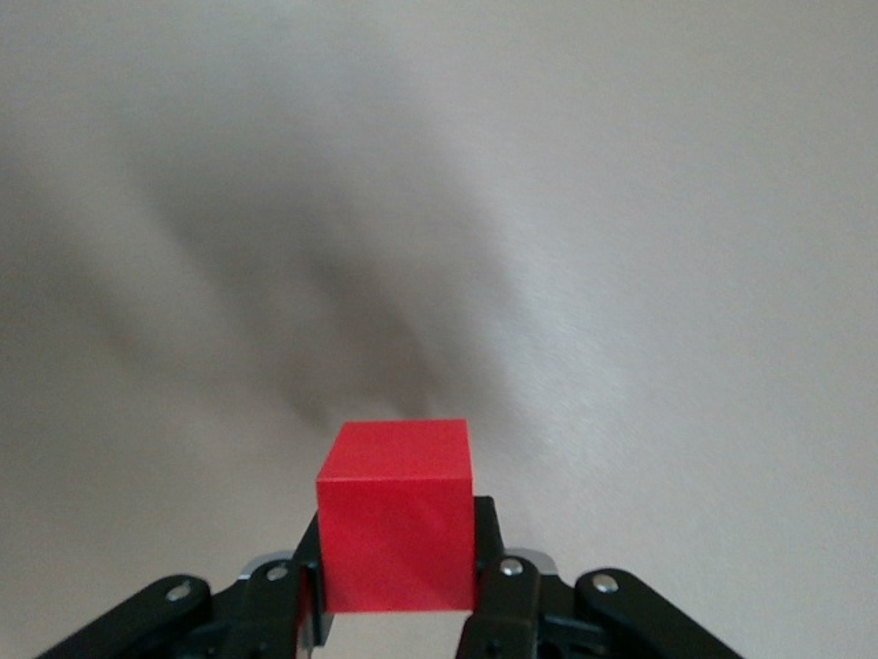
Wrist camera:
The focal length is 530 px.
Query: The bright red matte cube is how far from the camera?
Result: about 12.5 cm
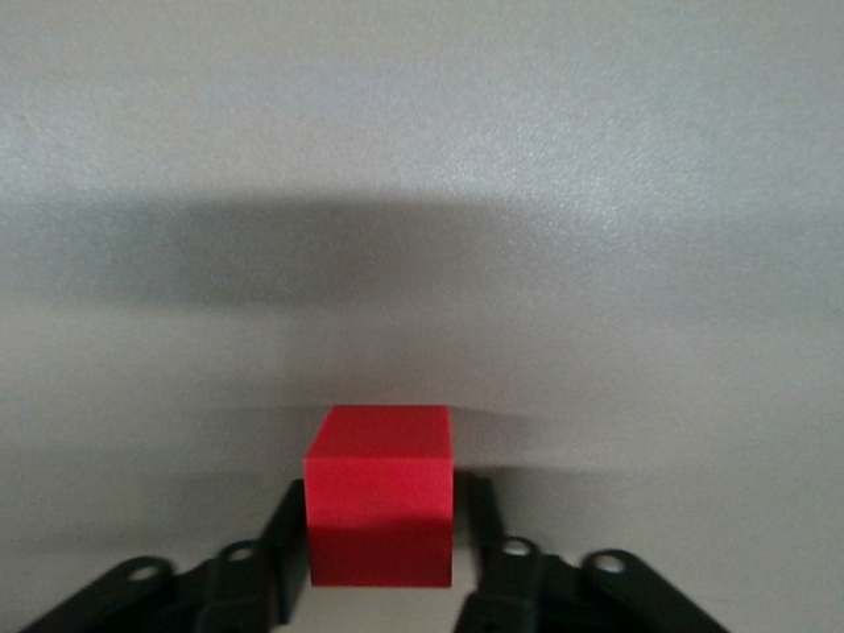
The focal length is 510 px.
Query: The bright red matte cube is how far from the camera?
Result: about 11.9 cm
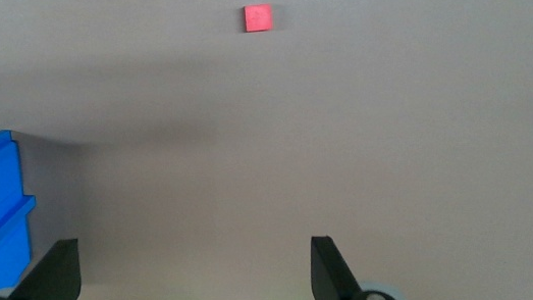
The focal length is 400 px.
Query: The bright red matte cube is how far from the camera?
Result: about 55.4 cm
